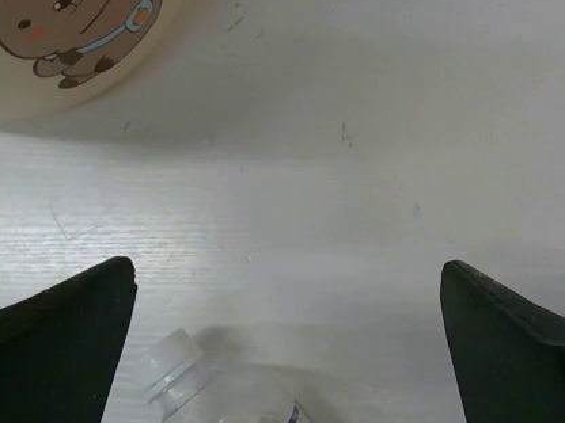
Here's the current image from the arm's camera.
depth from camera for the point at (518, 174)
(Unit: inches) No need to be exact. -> Approximately 11 in
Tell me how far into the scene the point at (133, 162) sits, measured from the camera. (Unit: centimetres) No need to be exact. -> Approximately 28 cm
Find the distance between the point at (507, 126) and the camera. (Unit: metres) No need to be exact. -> Approximately 0.27 m
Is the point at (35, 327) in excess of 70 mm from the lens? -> Yes
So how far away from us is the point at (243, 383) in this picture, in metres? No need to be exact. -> Approximately 0.23 m
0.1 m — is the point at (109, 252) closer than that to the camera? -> No
